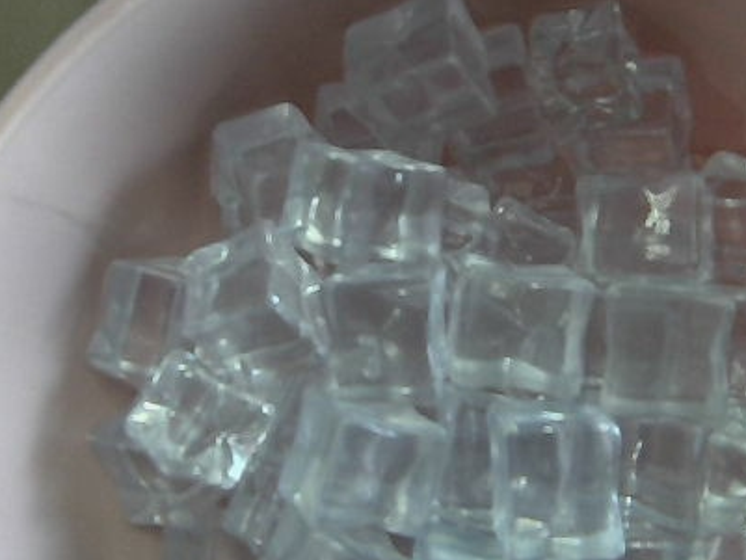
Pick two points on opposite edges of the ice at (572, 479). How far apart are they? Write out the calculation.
Real size ≈ 2.2 cm
Edges: (493, 483), (616, 477)
Size in pixels = √((616 - 493)² + (483 - 477)²) = 123 px
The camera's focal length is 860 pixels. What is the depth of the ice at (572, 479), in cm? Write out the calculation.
Distance = focal length · real size / size in pixels = 860 · 2.2 / 123 = 15.4 cm
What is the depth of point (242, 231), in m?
0.18
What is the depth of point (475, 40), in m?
0.17
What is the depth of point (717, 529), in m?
0.16
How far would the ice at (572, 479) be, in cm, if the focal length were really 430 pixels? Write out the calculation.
Distance = focal length · real size / size in pixels = 430 · 2.2 / 123 = 7.7 cm
